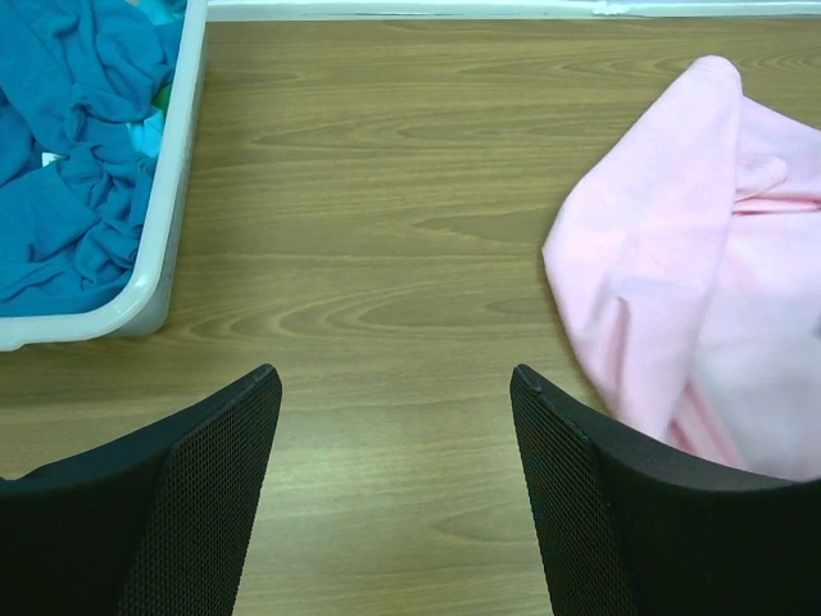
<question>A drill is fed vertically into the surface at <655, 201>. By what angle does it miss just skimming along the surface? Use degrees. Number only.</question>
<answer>84</answer>
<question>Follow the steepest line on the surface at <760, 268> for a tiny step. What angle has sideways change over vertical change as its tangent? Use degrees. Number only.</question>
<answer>71</answer>
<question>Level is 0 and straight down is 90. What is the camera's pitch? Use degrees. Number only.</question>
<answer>67</answer>
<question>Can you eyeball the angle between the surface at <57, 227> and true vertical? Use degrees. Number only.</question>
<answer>79</answer>
